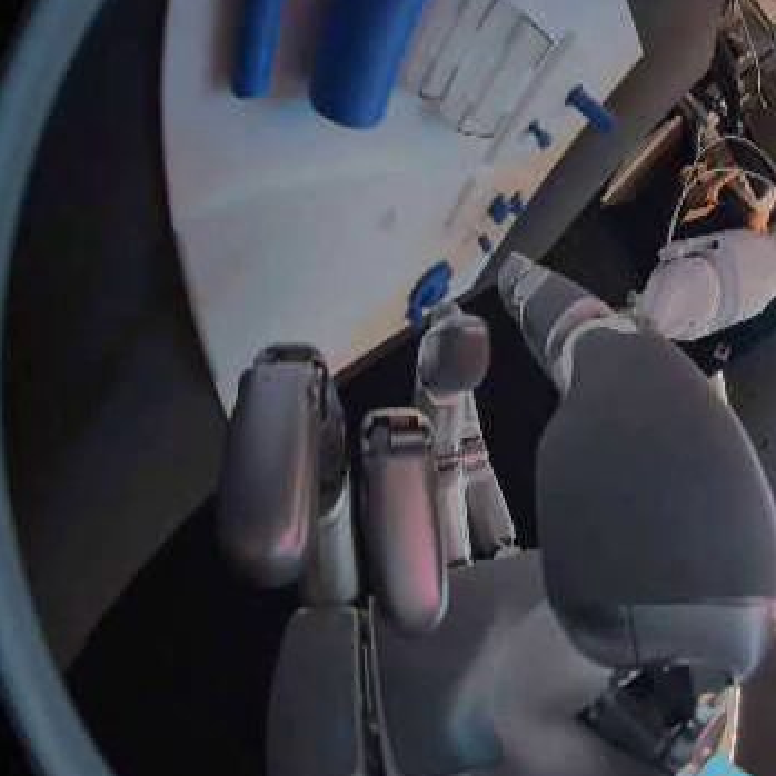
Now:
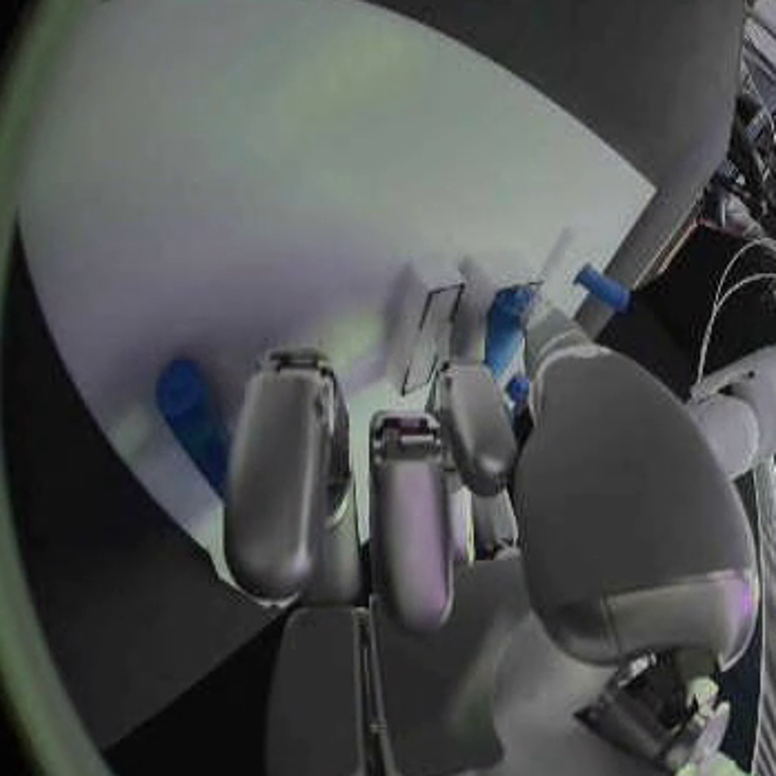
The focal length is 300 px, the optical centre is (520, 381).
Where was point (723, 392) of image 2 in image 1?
[689, 256]
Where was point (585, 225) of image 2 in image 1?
[584, 45]
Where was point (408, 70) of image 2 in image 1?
out of view
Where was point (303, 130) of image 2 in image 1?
out of view
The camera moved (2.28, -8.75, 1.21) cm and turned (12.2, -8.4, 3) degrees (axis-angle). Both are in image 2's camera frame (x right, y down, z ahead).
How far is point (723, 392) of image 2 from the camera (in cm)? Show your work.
Match in image 1: (689, 256)
Lens distortion: too large to triangulate
Depth by eye ≈ 31.1 cm
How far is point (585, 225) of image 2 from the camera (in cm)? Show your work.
Match in image 1: (584, 45)
Lens distortion: too large to triangulate
Depth by eye ≈ 19.9 cm
